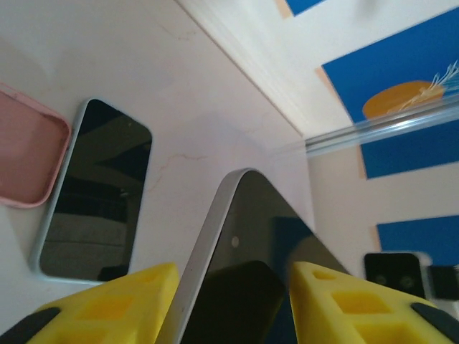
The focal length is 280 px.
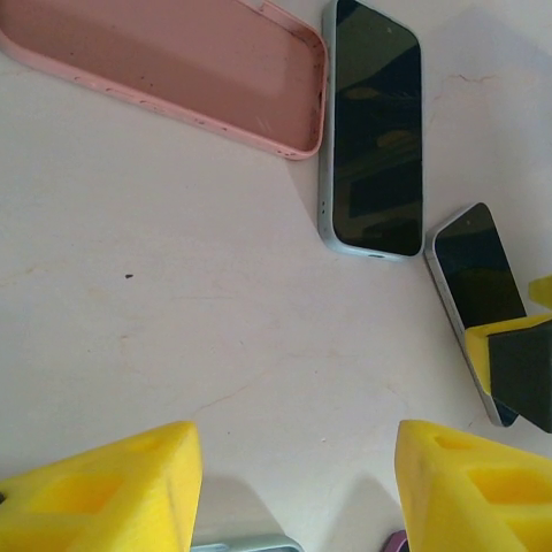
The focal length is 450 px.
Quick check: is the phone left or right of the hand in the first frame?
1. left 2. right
1
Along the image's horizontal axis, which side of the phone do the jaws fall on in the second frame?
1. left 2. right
1
